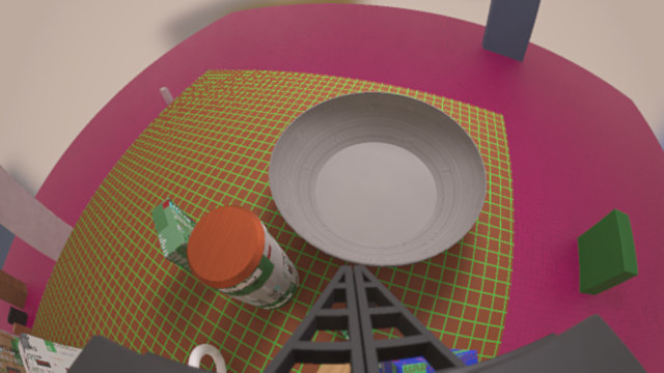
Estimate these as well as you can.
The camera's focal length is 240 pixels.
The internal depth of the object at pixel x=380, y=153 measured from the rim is 6cm.
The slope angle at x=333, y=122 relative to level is 54 deg.
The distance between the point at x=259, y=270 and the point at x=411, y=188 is 22cm.
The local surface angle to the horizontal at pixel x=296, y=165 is 51 deg.
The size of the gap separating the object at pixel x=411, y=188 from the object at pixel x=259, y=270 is 2cm.
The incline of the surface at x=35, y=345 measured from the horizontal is 90 deg.
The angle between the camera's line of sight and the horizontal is 55 deg.
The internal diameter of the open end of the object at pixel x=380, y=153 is 24cm.
